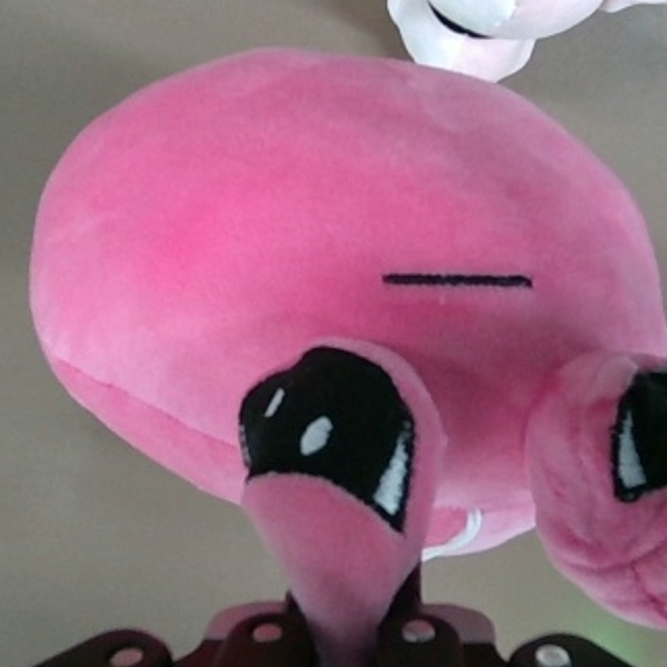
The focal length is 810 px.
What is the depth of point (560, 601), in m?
0.68
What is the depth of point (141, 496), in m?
0.61
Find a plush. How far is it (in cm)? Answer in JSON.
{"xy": [344, 284], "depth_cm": 17.2}
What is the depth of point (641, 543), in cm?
14.4
